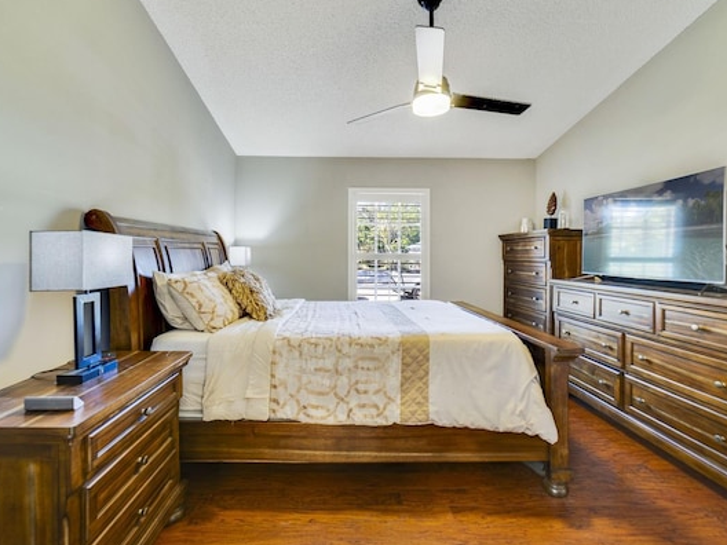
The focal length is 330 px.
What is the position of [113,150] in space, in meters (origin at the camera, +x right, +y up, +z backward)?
(-1.40, 0.68, -1.81)

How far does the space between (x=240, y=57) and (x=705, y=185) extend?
10.4ft

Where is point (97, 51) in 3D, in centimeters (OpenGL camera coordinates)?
(-139, 115, -168)

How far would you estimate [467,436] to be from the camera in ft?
5.75

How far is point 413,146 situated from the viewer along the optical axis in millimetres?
3939

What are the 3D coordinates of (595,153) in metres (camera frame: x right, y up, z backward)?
(2.22, 1.14, -3.25)

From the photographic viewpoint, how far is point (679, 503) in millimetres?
1700

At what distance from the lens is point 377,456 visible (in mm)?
1725

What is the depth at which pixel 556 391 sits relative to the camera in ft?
5.65

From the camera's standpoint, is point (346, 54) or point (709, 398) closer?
point (709, 398)

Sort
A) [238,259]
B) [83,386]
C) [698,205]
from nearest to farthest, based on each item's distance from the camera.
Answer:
[83,386], [698,205], [238,259]

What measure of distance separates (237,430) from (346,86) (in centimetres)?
269

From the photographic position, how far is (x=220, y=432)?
1.70m

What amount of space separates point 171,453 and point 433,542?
1.22m

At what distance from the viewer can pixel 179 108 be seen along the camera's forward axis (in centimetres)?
258

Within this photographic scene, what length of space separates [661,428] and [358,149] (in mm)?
3615

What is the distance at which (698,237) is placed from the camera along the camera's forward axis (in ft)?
6.78

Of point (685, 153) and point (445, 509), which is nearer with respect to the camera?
point (445, 509)

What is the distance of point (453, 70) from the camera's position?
2.63 meters

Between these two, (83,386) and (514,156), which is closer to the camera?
(83,386)

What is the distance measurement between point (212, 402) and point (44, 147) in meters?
1.36

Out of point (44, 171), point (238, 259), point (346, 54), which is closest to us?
point (44, 171)

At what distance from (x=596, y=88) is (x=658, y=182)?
112 centimetres
